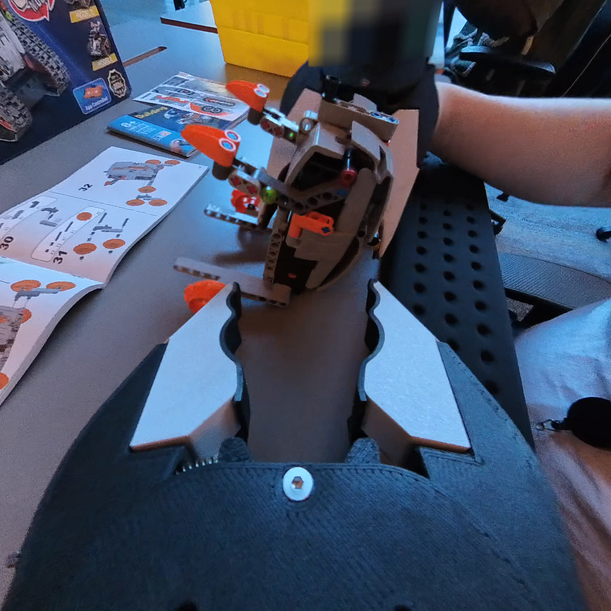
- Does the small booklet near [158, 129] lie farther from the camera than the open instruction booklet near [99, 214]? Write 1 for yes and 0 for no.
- 1
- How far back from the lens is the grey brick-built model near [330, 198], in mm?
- Depth: 125 millimeters.
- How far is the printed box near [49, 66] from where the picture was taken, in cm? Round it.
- Looks like 29 centimeters.
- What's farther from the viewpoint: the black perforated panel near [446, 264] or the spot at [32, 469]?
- The black perforated panel near [446, 264] is the more distant one.
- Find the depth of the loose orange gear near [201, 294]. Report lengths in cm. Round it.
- Close to 16 centimeters.
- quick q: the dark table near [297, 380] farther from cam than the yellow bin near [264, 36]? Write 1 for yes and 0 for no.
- 0
